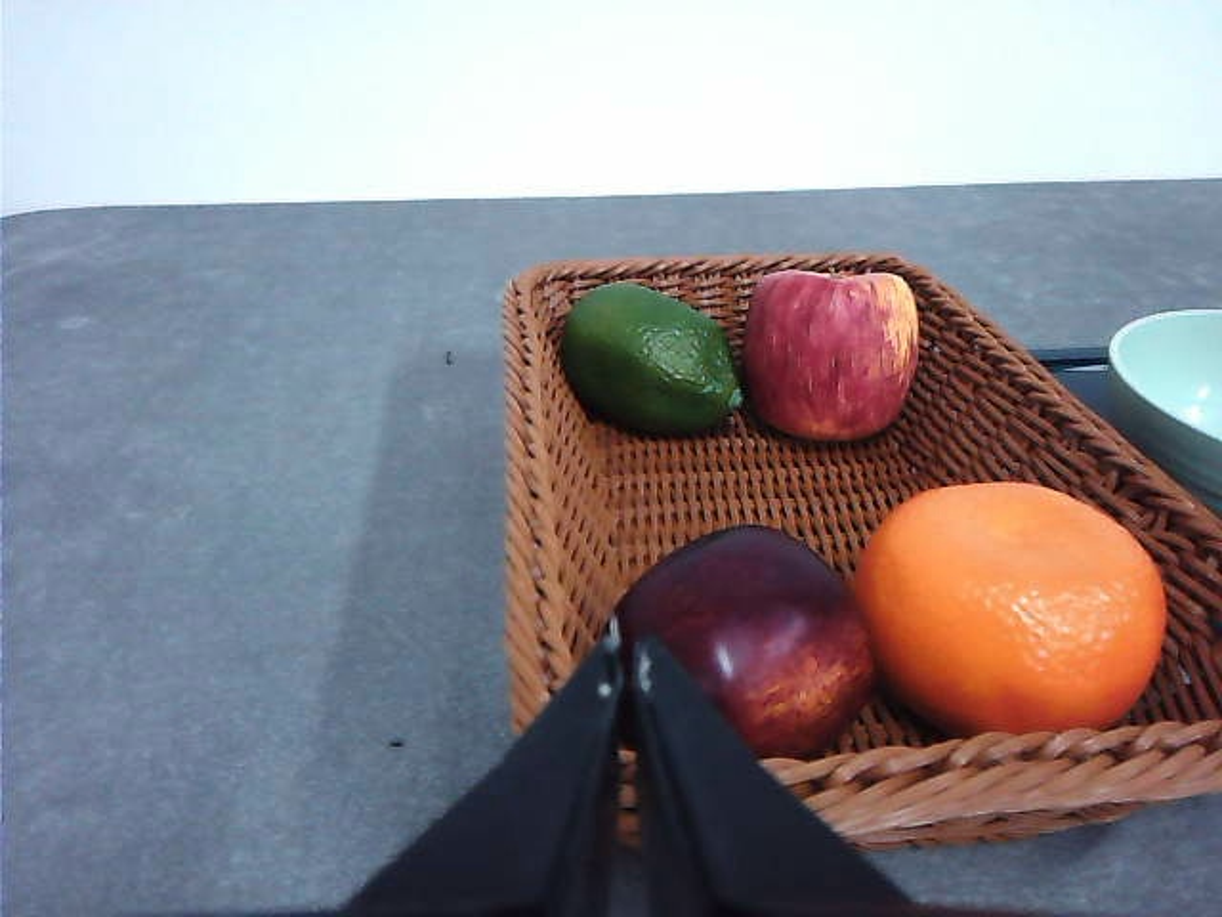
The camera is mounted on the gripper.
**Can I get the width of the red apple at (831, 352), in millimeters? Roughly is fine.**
Maybe 68 mm.

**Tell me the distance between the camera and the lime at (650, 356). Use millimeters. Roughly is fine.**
344 mm or so.

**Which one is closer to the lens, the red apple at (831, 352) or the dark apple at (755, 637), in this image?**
Pretty sure it's the dark apple.

